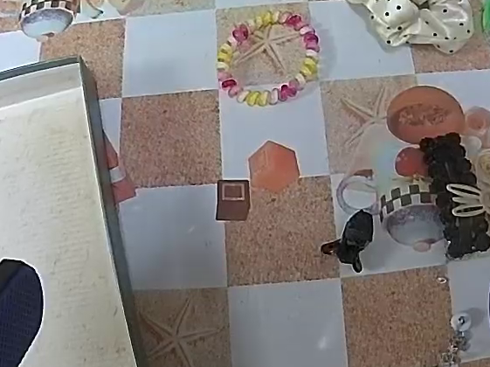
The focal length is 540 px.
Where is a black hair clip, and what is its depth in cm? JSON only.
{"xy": [357, 231], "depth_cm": 30.7}
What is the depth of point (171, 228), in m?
0.322
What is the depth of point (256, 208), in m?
0.325
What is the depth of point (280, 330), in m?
0.295
